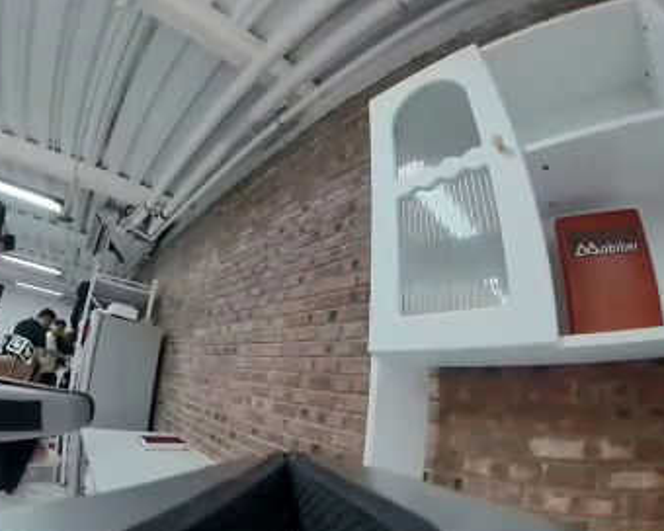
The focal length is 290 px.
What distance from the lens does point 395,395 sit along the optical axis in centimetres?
54.6

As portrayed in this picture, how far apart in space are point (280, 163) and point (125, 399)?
6.604 feet

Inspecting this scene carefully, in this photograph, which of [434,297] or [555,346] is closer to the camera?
[555,346]

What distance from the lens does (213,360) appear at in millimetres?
1526

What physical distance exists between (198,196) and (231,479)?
2350mm

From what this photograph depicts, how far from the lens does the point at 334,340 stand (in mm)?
1004

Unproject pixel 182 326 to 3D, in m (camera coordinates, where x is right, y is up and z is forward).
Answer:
(-1.112, -0.444, 1.994)

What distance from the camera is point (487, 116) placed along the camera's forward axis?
521 mm

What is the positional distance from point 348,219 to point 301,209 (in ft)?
1.077

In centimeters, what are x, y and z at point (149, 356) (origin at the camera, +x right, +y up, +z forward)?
(-142.4, -68.9, 196.9)

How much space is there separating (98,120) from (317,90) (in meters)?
1.821

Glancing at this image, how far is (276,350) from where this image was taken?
119.2cm

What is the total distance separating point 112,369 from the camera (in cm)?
171.0

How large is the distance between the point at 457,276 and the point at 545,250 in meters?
0.137

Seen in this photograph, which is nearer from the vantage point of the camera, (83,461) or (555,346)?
(555,346)

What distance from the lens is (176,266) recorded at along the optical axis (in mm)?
2528

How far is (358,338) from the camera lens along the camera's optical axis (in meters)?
0.939

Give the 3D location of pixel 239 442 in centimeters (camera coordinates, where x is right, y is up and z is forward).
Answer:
(-41.0, -80.1, 115.0)

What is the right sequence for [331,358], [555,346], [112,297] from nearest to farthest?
[555,346] < [331,358] < [112,297]

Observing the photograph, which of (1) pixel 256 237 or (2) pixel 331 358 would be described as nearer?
(2) pixel 331 358

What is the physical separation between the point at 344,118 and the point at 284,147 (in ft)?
1.624

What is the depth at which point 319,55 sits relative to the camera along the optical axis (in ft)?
4.054

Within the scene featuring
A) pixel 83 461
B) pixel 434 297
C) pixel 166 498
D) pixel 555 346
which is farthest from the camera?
pixel 83 461
